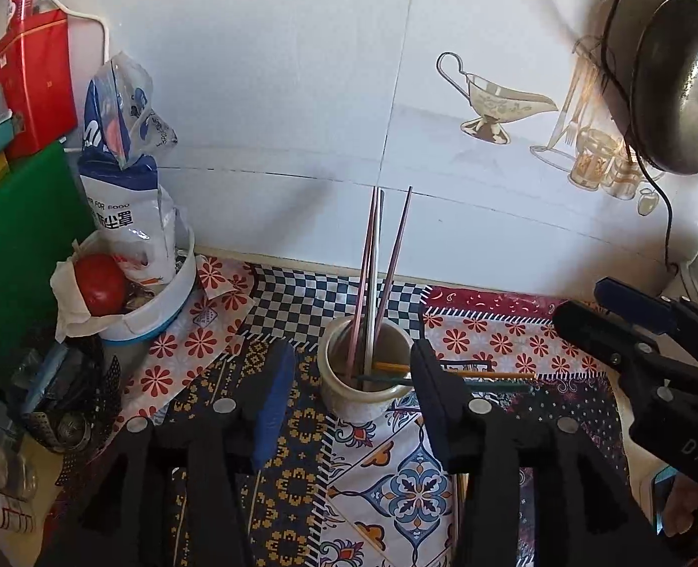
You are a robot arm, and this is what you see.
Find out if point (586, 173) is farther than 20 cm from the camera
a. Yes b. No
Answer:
a. Yes
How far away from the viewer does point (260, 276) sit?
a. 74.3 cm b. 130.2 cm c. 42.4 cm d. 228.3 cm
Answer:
c. 42.4 cm
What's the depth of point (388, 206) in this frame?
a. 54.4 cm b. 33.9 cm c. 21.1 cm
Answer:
b. 33.9 cm
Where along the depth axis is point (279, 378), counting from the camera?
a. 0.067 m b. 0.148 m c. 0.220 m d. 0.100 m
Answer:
d. 0.100 m
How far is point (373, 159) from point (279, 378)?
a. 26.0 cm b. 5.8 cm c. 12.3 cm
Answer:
a. 26.0 cm
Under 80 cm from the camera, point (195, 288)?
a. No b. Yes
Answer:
b. Yes
